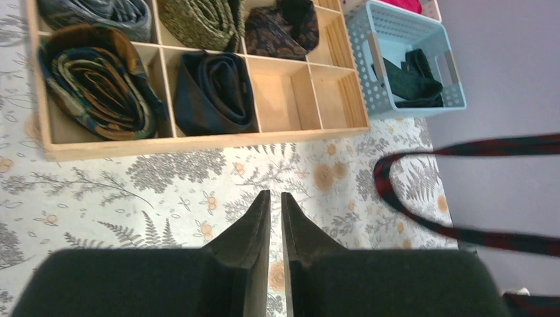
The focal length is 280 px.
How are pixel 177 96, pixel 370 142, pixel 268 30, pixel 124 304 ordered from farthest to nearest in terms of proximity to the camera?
pixel 370 142, pixel 268 30, pixel 177 96, pixel 124 304

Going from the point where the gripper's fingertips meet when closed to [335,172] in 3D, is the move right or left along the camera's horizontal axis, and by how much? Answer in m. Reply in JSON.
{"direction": "right", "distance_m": 0.097}

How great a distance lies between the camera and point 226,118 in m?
0.321

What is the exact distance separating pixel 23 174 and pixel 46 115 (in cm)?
7.0

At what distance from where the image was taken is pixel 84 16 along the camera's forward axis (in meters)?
0.266

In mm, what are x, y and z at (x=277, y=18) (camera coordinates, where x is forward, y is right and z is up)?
(420, -6, 213)

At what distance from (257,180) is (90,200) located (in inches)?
7.96

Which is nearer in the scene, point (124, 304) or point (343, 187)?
point (124, 304)

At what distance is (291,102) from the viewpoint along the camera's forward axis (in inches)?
18.39

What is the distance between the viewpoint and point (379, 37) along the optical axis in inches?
25.27

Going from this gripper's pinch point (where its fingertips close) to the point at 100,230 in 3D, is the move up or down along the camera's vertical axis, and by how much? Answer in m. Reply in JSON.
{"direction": "down", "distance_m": 0.053}

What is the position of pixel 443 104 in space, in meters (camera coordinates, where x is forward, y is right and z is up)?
(0.664, 0.382, 0.134)

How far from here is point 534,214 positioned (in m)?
0.609

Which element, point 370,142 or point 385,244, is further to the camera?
point 370,142

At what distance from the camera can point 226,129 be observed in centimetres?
33.5

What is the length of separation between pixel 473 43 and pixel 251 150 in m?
0.609

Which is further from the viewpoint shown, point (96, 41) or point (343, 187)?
point (343, 187)

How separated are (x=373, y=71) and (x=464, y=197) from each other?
0.439 metres

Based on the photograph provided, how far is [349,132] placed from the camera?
47.6 centimetres

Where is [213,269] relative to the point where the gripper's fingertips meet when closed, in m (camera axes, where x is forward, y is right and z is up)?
(-0.108, -0.008, 0.003)

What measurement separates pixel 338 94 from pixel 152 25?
332 mm

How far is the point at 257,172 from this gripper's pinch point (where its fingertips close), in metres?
0.264

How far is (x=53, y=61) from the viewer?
0.254m

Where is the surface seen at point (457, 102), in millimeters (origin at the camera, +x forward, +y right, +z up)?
(653, 409, 138)

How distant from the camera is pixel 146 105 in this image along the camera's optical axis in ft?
0.915

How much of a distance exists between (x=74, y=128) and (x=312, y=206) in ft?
1.073

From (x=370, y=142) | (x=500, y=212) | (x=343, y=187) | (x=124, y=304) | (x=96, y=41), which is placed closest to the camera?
(x=124, y=304)
